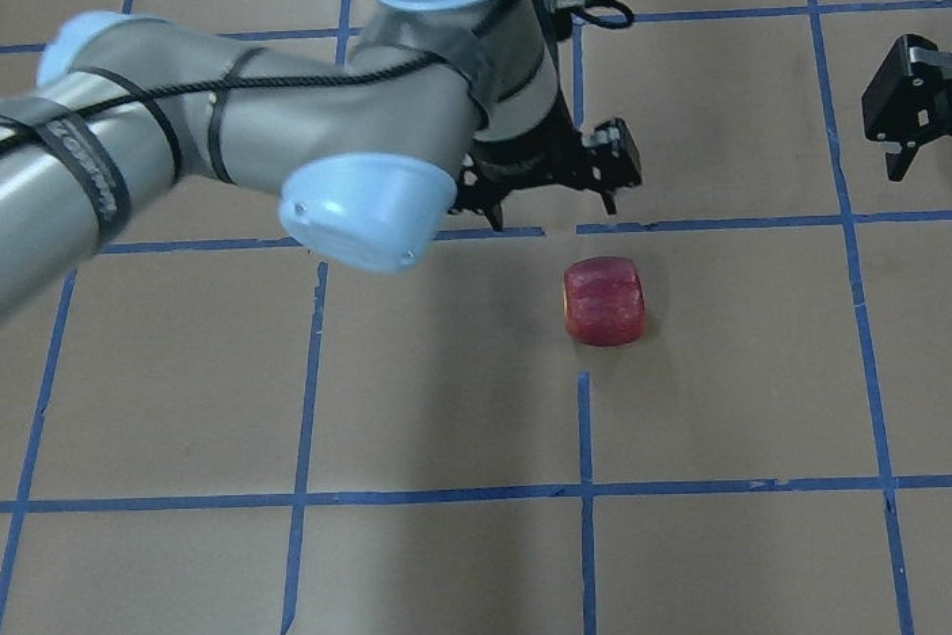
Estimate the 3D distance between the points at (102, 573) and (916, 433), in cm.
68.2
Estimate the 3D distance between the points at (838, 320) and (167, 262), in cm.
62.0
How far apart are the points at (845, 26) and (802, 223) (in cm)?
22.6
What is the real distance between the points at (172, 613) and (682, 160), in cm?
59.0
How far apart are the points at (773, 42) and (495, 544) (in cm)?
55.1
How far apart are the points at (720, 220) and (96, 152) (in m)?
0.58
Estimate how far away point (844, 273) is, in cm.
85.3
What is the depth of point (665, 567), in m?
0.76
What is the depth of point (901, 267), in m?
0.85
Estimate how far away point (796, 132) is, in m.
0.91
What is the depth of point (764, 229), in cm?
87.3
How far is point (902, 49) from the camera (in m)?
0.49
